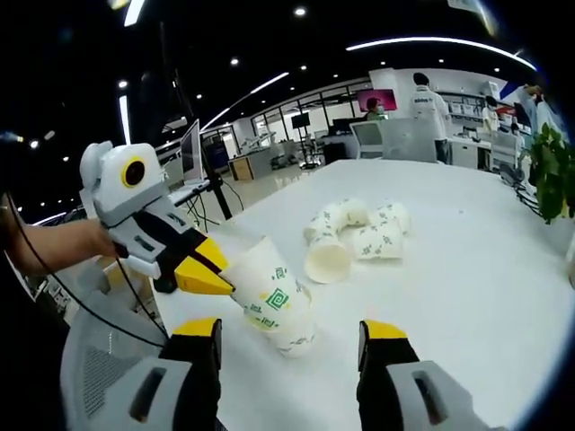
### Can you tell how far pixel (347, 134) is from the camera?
3.773 metres, roughly.

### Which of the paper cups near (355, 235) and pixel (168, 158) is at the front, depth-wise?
The paper cups near (355, 235) sits closer.

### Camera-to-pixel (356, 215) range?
Depth: 0.391 metres.

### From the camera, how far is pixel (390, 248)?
The depth is 0.272 metres.

